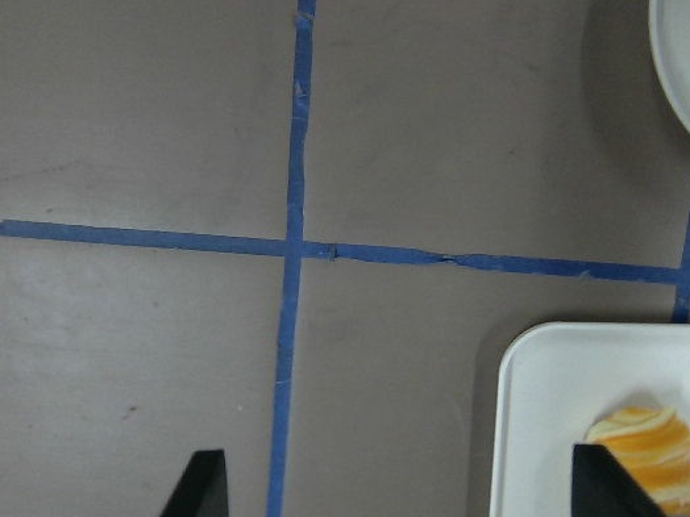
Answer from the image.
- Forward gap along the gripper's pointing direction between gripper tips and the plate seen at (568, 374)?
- 21.3 cm
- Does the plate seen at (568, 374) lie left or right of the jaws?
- right
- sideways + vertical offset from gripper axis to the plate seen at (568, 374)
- 12.1 cm right, 4.6 cm down
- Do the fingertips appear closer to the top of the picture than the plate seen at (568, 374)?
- no
